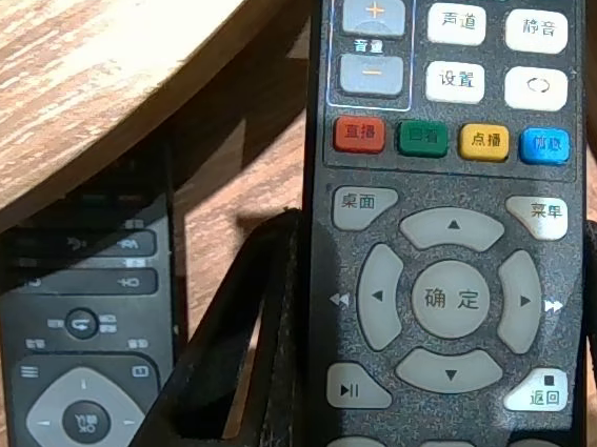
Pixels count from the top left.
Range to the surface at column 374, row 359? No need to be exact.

Approx. 0.09 metres.

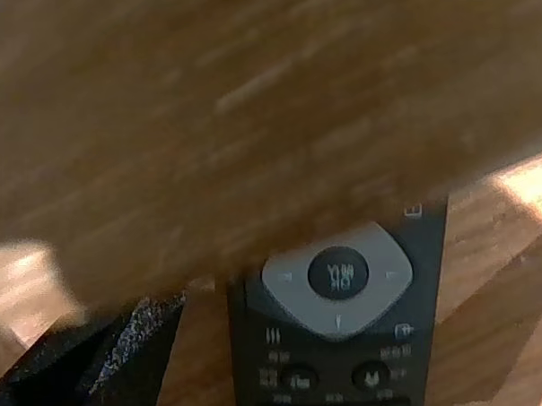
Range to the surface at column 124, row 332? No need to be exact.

Approx. 0.10 metres.

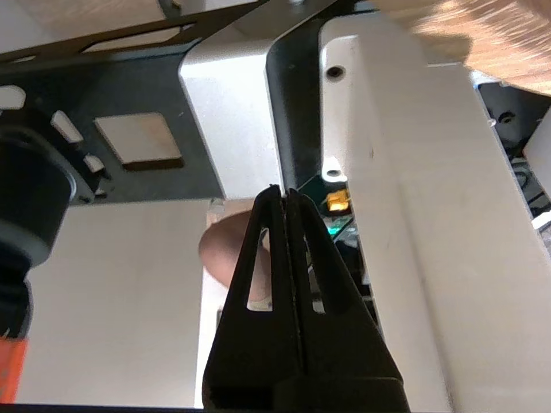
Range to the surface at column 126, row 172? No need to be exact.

Approx. 0.30 metres.

